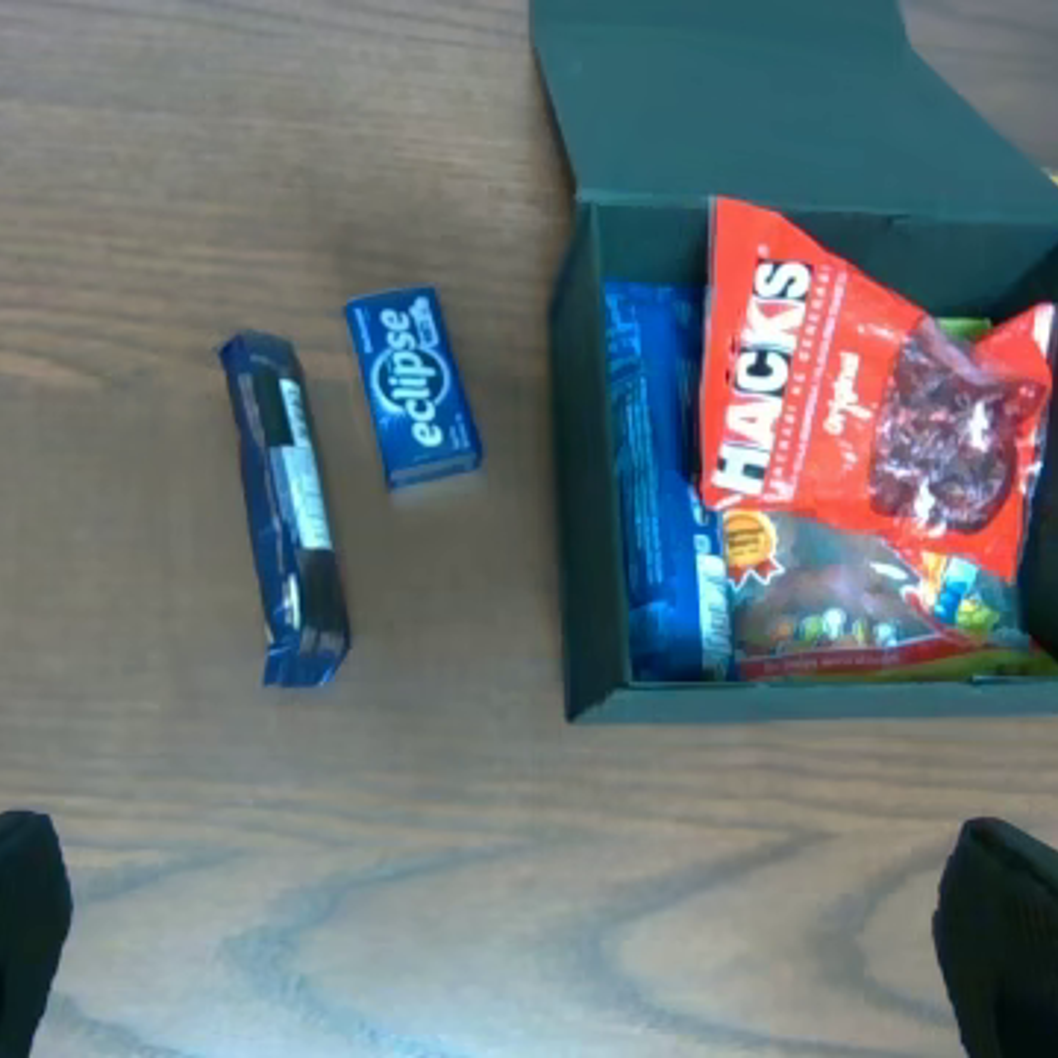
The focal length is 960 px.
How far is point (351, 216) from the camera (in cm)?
42.8
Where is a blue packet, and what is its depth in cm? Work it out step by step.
Location: (418, 415)
Opposite edges: (391, 292), (437, 478)
Span in pixels = sqrt((437 - 391)^2 + (478 - 292)^2) = 192 px
Real span ≈ 8.0 cm
Distance = focal length * real span / span in pixels = 960 * 8.0 / 192 = 40.0 cm
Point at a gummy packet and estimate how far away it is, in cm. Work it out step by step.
Location: (871, 424)
Opposite edges: (830, 525), (888, 288)
Span in pixels = sqrt((888 - 830)^2 + (525 - 288)^2) = 244 px
Real span ≈ 8.9 cm
Distance = focal length * real span / span in pixels = 960 * 8.9 / 244 = 35.0 cm
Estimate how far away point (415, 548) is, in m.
0.382
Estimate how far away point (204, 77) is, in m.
0.443
